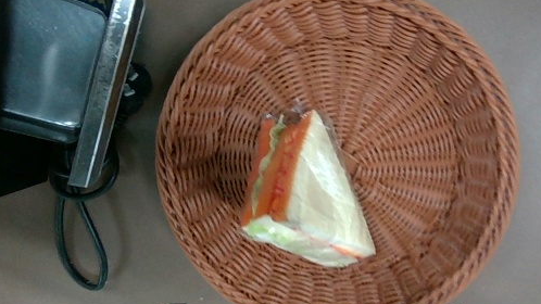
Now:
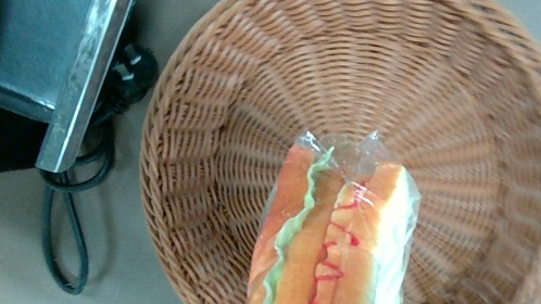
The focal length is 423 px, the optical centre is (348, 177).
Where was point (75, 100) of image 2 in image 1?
[98, 123]
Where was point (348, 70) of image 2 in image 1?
[327, 73]
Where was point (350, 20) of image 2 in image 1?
[326, 31]
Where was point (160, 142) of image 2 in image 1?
[173, 150]
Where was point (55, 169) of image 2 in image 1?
[86, 185]
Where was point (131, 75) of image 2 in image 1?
[133, 91]
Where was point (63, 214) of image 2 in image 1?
[75, 220]
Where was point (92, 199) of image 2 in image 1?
[103, 203]
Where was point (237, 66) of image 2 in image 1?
[231, 77]
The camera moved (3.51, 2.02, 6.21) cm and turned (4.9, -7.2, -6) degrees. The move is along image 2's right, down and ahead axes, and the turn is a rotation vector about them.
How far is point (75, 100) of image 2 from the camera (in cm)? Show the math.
Match in image 1: (98, 123)
Lens distortion: small
With the camera's turn undone = (98, 123) rotated by (-4.9, 7.2, 6) degrees = (171, 140)
Shift in x = 171 - 75 = 96 px
Pixels from centre = 171 - 348 = -177 px
Depth = (focal length × move right - pixels from centre × move ahead) / shift = (423 × 3.51 - (-177) × 6.21) / 96 = (1484.73 - (-1099.17)) / 96 = 2583.9 / 96 = 26.9 cm
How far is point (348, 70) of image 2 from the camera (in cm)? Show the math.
Match in image 1: (327, 73)
Lens distortion: small
With the camera's turn undone = (327, 73) rotated by (-4.9, 7.2, 6) degrees = (389, 112)
Shift in y = 112 - 70 = 42 px
Pixels from centre = 112 - 177 = -65 px
Depth = (focal length × move down - pixels from centre × move ahead) / shift = (423 × 2.02 - (-65) × 6.21) / 42 = (854.46 - (-403.65)) / 42 = 1258.11 / 42 = 30.0 cm
